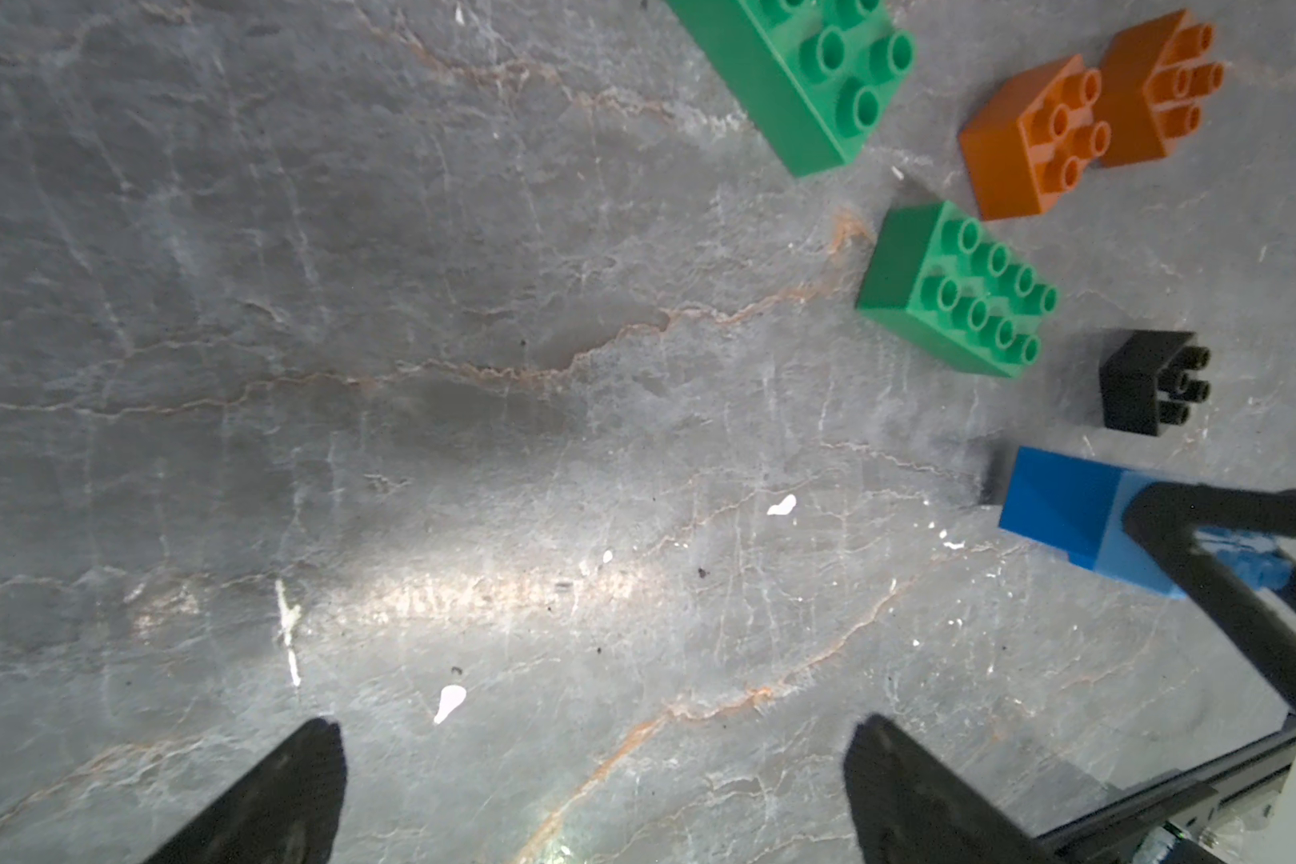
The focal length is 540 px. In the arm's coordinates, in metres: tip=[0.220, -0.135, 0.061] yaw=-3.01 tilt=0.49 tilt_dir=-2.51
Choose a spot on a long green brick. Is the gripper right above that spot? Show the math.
Long green brick: pixel (951, 293)
Spot straight below the gripper: (504, 592)
Error right in the picture ~ 0.131 m
Error up in the picture ~ 0.071 m
Picture right, in the arm's axes = (cos(yaw), sin(yaw)) = (cos(-3.01), sin(-3.01)) = (-0.991, -0.131)
Picture up, in the arm's axes = (-sin(yaw), cos(yaw)) = (0.131, -0.991)
Move = error right * picture right + error up * picture up = 0.131 * (-0.991, -0.131) + 0.071 * (0.131, -0.991) = (-0.121, -0.088) m
Goal = tip + move = (0.220, -0.135) + (-0.121, -0.088) = (0.099, -0.223) m
Distance to move = sqrt((-0.121)**2 + (-0.088)**2) = 0.150 m
Lined up (within 0.02 m)? 0.150 >= 0.02, so no
